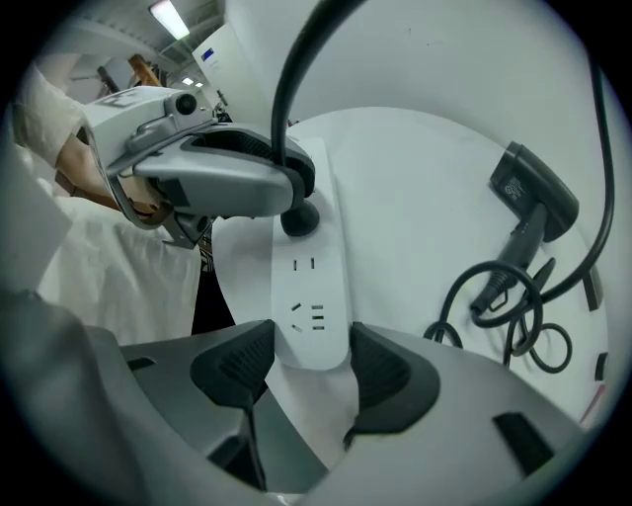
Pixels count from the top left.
Quick one: depth of point (350, 235)? A rough figure will do.
=> 15 centimeters
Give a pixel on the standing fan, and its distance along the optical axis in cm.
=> not found
distance point (393, 150) and the white power strip at (308, 296)
A rough figure will do.
=> 25 centimeters
Locate a white table and estimate the distance from the camera (cm).
=> (415, 158), 17 centimeters
Give me the range from the camera to point (234, 225). A rough figure will do.
=> 21 centimeters
